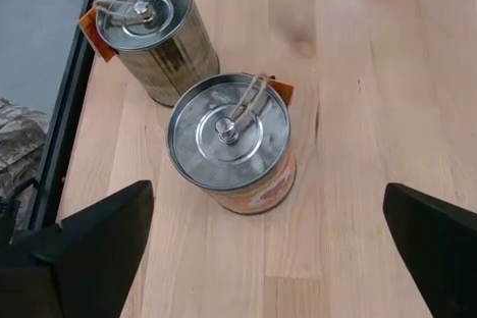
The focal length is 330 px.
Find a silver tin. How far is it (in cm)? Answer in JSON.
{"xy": [162, 42], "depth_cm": 23.2}
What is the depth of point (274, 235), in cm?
25.5
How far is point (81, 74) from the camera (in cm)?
34.8
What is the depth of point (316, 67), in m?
0.301
